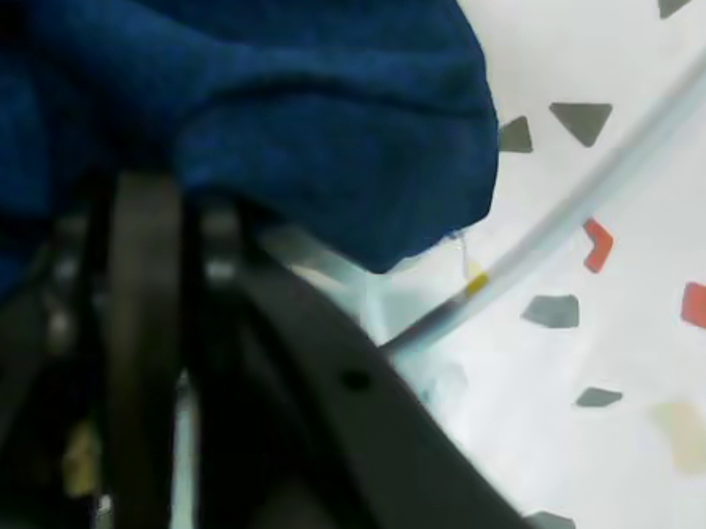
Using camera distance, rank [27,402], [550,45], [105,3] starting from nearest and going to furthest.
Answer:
[27,402] < [105,3] < [550,45]

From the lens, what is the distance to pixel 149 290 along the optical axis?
0.093 meters

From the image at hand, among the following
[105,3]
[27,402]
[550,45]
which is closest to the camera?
[27,402]

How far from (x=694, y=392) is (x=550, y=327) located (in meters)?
0.030

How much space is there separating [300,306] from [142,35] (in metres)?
0.060

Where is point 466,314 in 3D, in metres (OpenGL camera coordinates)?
(0.021, -0.010, -0.181)

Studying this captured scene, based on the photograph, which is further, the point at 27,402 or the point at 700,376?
the point at 700,376

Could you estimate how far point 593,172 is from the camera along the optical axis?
17.8 centimetres

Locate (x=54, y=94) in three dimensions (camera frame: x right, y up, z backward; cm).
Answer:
(-5.0, 2.9, -14.2)

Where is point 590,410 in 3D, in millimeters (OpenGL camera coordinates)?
(46, -30, -187)

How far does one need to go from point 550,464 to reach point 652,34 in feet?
0.276

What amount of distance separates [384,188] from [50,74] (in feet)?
0.191

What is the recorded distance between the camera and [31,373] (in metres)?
0.080

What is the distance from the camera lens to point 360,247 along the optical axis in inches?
5.76

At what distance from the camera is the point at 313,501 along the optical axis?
0.254ft

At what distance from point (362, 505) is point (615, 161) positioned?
4.89 inches

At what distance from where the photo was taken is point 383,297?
179 millimetres

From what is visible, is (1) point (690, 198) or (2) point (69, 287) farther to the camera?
(1) point (690, 198)

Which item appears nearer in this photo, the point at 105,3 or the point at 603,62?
the point at 105,3

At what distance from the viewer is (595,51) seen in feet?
0.571

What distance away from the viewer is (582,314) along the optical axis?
18.3 cm

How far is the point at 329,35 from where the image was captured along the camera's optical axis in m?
0.150
